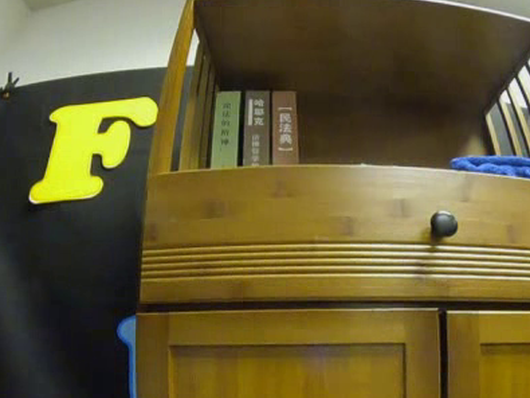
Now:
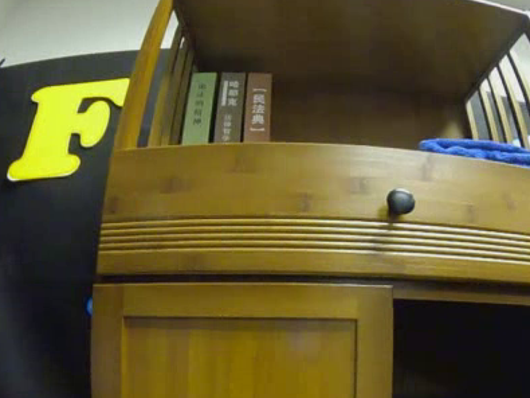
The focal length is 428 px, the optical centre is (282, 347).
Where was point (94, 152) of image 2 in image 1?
[117, 173]
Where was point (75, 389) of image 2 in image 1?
out of view
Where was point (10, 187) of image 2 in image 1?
[32, 210]
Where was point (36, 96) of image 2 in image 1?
[54, 116]
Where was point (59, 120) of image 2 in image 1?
[80, 140]
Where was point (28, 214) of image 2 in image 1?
[53, 237]
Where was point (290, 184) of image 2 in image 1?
[332, 208]
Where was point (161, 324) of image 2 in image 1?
[209, 352]
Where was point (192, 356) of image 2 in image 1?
[240, 384]
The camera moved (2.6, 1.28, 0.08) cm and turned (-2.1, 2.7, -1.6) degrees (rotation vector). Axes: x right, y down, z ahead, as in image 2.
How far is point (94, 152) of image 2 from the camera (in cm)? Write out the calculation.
Match in image 1: (117, 173)
Lens distortion: too large to triangulate
Depth ≈ 79.8 cm
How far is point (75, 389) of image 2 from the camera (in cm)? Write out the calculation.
Match in image 1: out of view, so can't triangulate
Depth ≈ 80.6 cm
